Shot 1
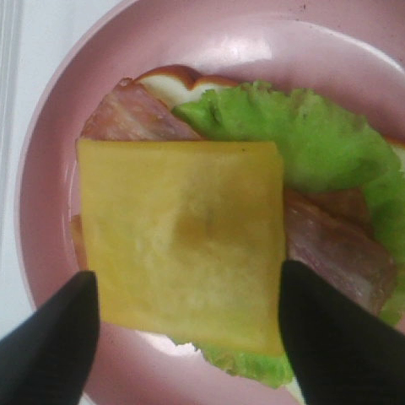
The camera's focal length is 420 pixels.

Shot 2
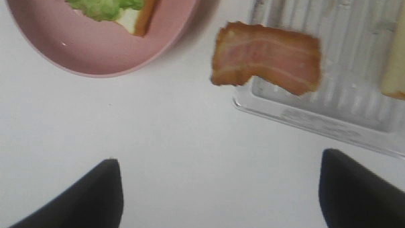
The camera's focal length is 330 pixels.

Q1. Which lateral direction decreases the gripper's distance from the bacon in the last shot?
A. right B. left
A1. A.

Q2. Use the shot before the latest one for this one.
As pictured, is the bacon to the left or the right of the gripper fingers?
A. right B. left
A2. B.

